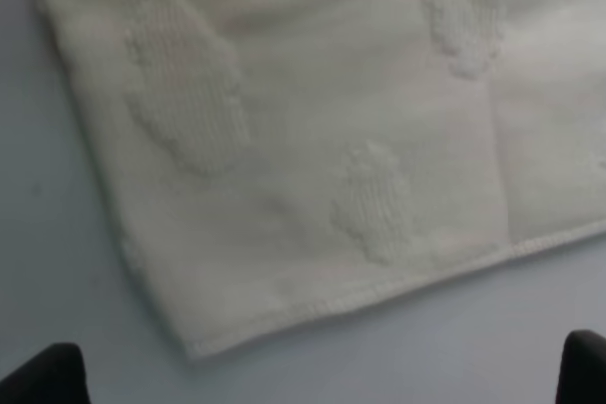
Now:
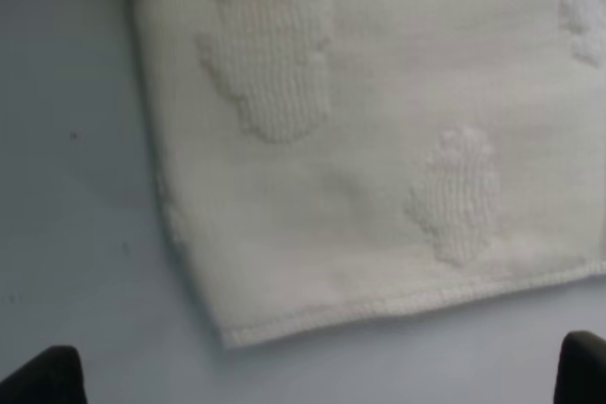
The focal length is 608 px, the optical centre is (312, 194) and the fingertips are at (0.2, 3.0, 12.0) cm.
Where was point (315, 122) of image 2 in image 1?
[239, 154]
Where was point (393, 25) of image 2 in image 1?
[291, 66]
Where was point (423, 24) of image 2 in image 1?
[317, 62]
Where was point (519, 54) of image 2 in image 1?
[404, 78]
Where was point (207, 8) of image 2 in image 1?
[131, 72]
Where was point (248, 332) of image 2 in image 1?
[208, 343]
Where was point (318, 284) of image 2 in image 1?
[264, 294]
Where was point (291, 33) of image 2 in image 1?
[206, 84]
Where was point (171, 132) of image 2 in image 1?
[117, 178]
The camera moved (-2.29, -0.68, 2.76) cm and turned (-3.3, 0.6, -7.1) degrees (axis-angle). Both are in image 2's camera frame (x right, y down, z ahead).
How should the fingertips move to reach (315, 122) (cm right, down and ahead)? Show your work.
Same point in image 1: (239, 154)
Lens distortion: small
Without the rotation = (239, 154) rotated by (3.3, -0.6, 7.1) degrees = (240, 109)
Disparity in x = 240 - 315 = -75 px
Pixels from centre = 240 - 312 = -72 px
Depth = (focal length × move right - pixels from centre × move ahead) / disparity = (608 × (-2.29) - (-72) × 2.76) / (-75) = (-1392.32 - (-198.72)) / (-75) = -1193.6 / (-75) = 15.9 cm
Right of the camera = (x - centre x) × depth / focal length = (315 - 312) × 15.9 / 608 = 0.1 cm
Down from the camera = (y - centre y) × depth / focal length = (122 - 194) × 15.9 / 608 = -1.9 cm
From the fingertips = (right, down, depth) - fingertips = (0.1, -1.9, 15.9) - (0.2, 3.0, 12.0) = (-0.1, -4.9, 3.9) cm
Between the fingers? no
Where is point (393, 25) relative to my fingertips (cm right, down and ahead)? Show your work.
Same point in image 1: (291, 66)
Lens distortion: small
Without the rotation = (291, 66) rotated by (3.3, -0.6, 7.1) degrees = (303, 27)
Disparity in x = 303 - 393 = -90 px
Pixels from centre = 303 - 312 = -9 px
Depth = (focal length × move right - pixels from centre × move ahead) / disparity = (608 × (-2.29) - (-9) × 2.76) / (-90) = (-1392.32 - (-24.84)) / (-90) = -1367.48 / (-90) = 15.2 cm
Right of the camera = (x - centre x) × depth / focal length = (393 - 312) × 15.2 / 608 = 2.0 cm
Down from the camera = (y - centre y) × depth / focal length = (25 - 194) × 15.2 / 608 = -4.2 cm
From the fingertips = (right, down, depth) - fingertips = (2.0, -4.2, 15.2) - (0.2, 3.0, 12.0) = (1.8, -7.2, 3.2) cm
Between the fingers? no
